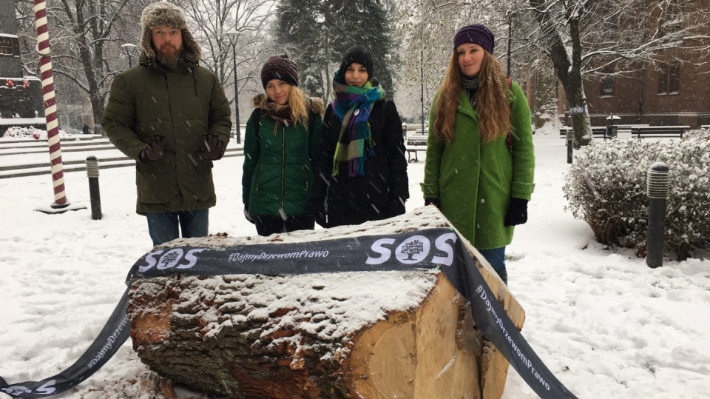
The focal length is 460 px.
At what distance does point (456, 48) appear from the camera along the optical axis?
295 cm

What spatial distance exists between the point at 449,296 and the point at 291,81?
2.16 m

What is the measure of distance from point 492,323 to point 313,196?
1.68 m

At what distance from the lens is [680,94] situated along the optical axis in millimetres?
27266

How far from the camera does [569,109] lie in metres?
14.8

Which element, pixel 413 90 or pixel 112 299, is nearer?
pixel 112 299

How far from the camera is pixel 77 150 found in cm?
1897

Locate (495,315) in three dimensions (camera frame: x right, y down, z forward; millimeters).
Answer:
(651, 540, 2156)

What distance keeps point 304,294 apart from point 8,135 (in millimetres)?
18399

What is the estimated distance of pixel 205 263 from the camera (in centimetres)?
259

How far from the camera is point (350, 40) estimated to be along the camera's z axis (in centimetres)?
2752

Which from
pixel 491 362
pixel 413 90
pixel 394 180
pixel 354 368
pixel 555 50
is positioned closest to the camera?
pixel 354 368

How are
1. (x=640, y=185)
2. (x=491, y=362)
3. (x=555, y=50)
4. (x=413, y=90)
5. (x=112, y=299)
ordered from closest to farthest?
(x=491, y=362) < (x=112, y=299) < (x=640, y=185) < (x=555, y=50) < (x=413, y=90)

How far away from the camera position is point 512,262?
5.12 m

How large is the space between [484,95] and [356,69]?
2.91 ft

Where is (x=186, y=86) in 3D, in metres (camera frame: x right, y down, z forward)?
(-1.18, -0.79, 3.26)

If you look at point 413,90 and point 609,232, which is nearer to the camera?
point 609,232

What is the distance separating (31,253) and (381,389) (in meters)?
5.44

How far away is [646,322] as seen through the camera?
3518mm

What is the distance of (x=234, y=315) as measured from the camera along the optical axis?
2.30 meters

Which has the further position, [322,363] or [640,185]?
[640,185]

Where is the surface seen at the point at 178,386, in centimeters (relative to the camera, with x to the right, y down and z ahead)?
(-103, 109, 272)

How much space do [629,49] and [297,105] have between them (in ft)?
59.8
